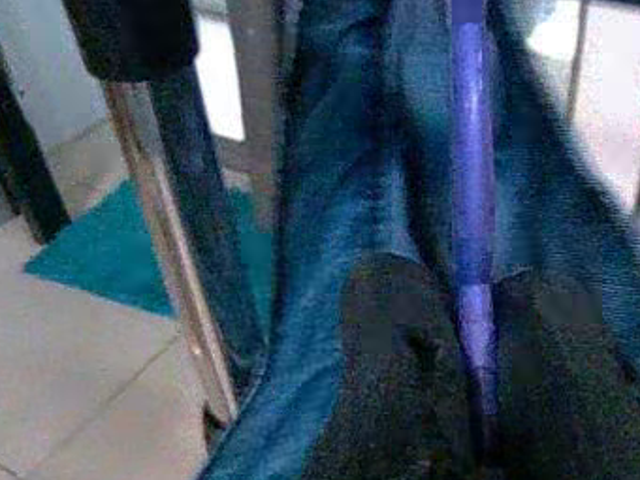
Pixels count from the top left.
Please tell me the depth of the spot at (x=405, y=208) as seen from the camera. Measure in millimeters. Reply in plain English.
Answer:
The spot at (x=405, y=208) sits 151 millimeters from the camera.
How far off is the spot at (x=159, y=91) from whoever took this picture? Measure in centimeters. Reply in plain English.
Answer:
The spot at (x=159, y=91) has a depth from the camera of 17.6 centimeters.
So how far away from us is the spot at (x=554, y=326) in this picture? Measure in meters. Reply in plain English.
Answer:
Along the camera's viewing axis, the spot at (x=554, y=326) is 0.076 meters out.
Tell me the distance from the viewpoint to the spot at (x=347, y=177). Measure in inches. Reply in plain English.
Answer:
In this image, the depth of the spot at (x=347, y=177) is roughly 6.4 inches.
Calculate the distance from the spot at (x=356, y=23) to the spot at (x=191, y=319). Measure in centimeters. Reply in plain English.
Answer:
The distance of the spot at (x=356, y=23) from the spot at (x=191, y=319) is about 9.4 centimeters.
